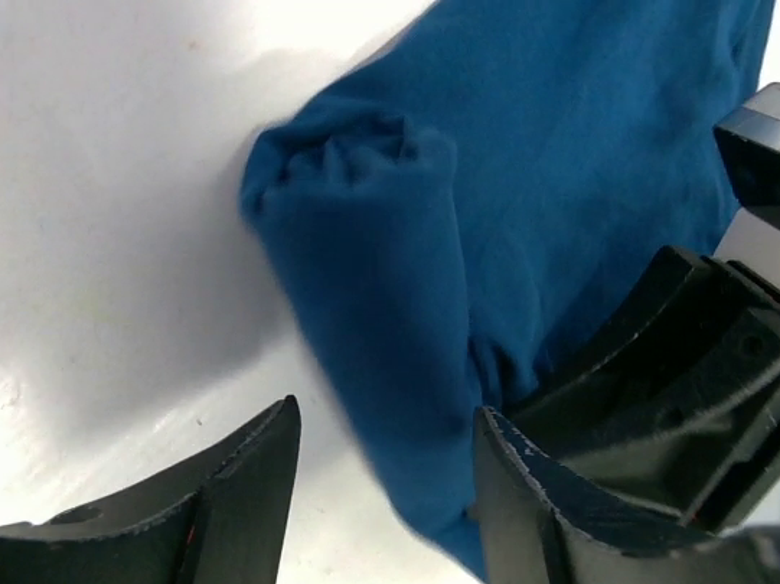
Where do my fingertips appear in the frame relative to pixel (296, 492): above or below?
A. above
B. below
A.
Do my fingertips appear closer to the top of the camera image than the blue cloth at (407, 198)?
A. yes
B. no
B.
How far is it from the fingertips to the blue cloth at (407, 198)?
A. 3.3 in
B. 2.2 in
B.
